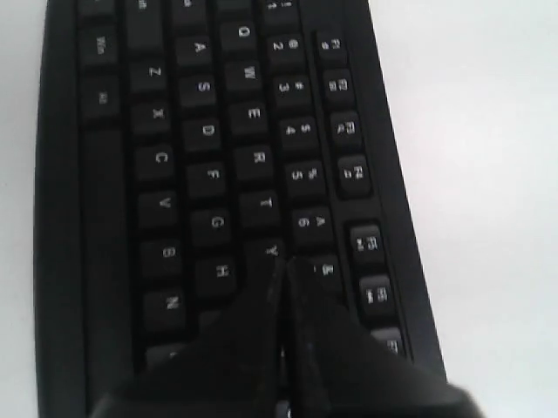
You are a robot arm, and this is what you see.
What depth would a depth sensor at the camera report for the spot at [248, 190], in centimetres?
17
how far behind the spot at [225, 367], depth-wise, is the spot at [165, 217], in centimetres?
10
camera to the keyboard at [201, 131] distance pls
I need it in centimetres.
17
What's the camera depth reading for the spot at [16, 343], in centimetres?
17
Camera distance of the spot at [252, 265], in centimetres?
16
How far is the spot at [248, 190] to the keyboard at [201, 131], in centimetres?
3
